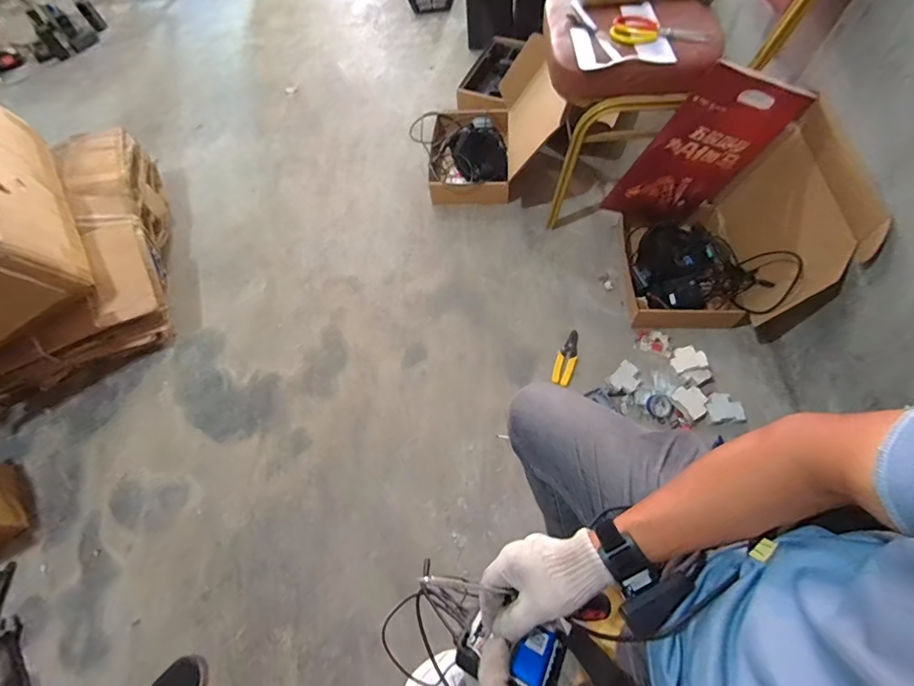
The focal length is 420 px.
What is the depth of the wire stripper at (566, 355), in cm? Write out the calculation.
Endpoints: (576, 330), (558, 385)
Actual span ~ 15.3 cm
Span in the image = sqrt((576 - 558)**2 + (385 - 330)**2) = 58 px
Depth = focal length * actual span / span in the image = 420 * 15.3 / 58 = 110.8 cm
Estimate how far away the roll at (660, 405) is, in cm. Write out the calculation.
Endpoints: (645, 407), (674, 407)
Actual span ~ 6.9 cm
Span in the image = 674 - 645 = 29 px
Depth = focal length * actual span / span in the image = 420 * 6.9 / 29 = 99.9 cm
